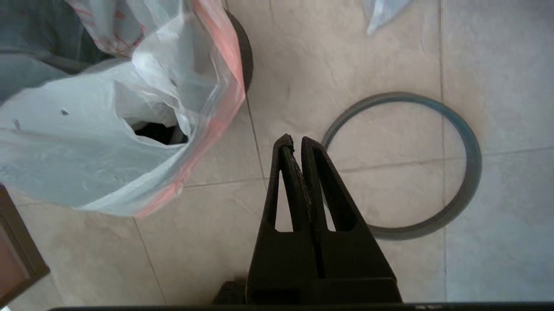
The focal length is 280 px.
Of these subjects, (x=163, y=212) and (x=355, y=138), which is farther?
(x=163, y=212)

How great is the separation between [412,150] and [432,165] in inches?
1.63

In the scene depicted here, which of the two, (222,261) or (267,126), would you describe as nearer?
(267,126)

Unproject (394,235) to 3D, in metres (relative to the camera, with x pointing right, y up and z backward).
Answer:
(0.206, -0.143, -0.493)

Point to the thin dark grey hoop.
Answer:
(469, 172)

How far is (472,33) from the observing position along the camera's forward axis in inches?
15.05

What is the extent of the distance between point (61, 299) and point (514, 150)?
3.395ft

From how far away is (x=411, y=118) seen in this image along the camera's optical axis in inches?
16.96

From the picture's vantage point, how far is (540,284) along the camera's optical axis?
0.475 metres

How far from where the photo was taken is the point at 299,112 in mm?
458

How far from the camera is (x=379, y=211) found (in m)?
0.488

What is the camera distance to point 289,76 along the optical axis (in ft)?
1.453

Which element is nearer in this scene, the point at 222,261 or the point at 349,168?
the point at 349,168

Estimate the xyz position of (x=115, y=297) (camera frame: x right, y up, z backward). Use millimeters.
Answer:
(-398, -349, -676)

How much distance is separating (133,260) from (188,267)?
0.441 ft

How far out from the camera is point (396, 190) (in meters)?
0.471

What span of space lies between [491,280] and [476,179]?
0.204 metres

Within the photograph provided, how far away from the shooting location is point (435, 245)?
488 mm
